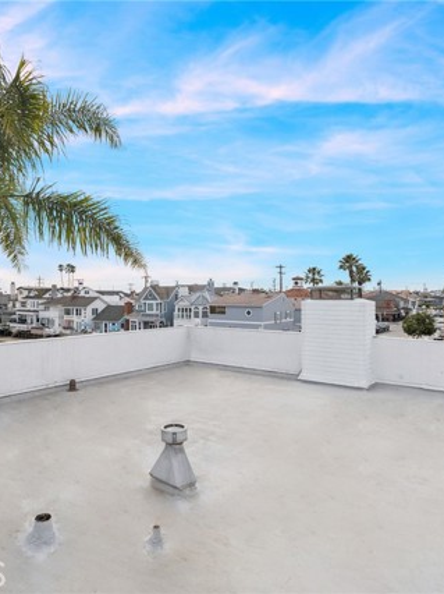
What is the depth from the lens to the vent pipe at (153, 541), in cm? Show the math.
Edges: (154, 524), (154, 555)
Real size across the view ≈ 19.1 cm
Size in pixels = 555 - 524 = 31 px
Focal length ≈ 400 px
Depth = focal length · real size / size in pixels = 400 · 19.1 / 31 = 246.5 cm
